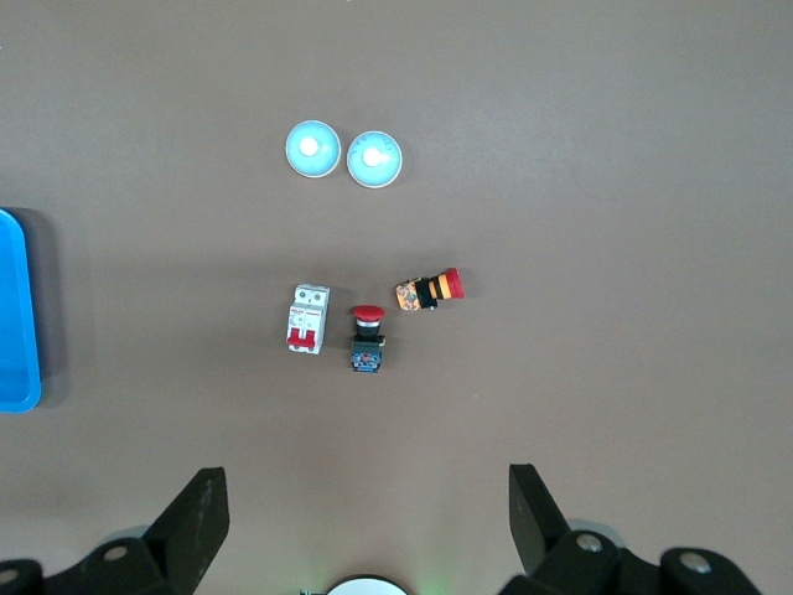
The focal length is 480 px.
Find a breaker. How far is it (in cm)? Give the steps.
Position in the image: (309, 320)
Opposite edges: (303, 352), (311, 285)
Size in pixels = √((311 − 303)² + (352 − 285)²) = 67 px
Real size ≈ 7.7 cm
Distance from the camera = focal length × real size ÷ size in pixels = 480 × 7.7 ÷ 67 = 55.2 cm
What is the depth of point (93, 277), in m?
0.601
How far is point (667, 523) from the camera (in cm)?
65.6
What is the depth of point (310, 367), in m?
0.619
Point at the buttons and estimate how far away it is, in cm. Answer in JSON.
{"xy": [367, 339], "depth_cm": 58.6}
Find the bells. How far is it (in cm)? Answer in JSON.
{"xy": [314, 149], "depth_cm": 52.1}
